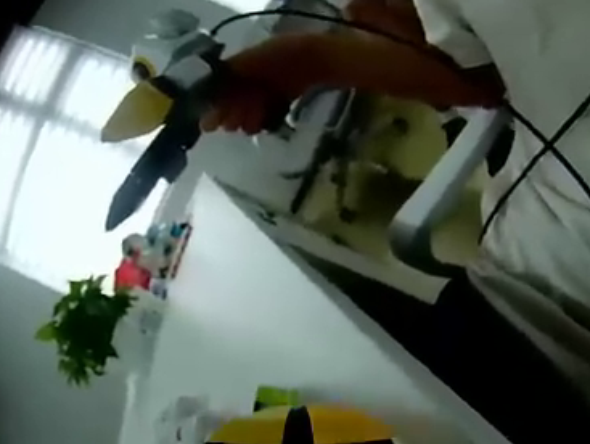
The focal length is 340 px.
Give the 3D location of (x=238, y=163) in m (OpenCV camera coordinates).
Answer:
(-0.382, -0.403, 2.285)

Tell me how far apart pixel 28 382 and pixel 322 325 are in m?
3.10

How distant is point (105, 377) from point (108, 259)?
0.95 m

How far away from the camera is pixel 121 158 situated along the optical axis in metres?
2.07

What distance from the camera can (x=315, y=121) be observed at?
1544mm

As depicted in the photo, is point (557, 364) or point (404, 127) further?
point (404, 127)

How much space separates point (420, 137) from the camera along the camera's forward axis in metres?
1.50

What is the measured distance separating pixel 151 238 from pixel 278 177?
1.10 meters

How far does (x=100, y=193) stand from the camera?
6.757ft

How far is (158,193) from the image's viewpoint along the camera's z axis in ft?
7.18

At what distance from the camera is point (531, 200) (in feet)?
0.76

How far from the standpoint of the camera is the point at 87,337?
793 millimetres

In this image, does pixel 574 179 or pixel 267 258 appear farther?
pixel 267 258

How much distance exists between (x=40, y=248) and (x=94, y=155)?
791mm

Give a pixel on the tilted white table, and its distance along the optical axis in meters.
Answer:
[275, 312], 0.237 meters

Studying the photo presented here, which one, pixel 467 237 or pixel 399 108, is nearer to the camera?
pixel 467 237

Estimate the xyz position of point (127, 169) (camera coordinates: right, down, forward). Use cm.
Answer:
(-112.8, -37.2, 209.8)

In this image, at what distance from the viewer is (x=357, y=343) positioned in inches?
5.71
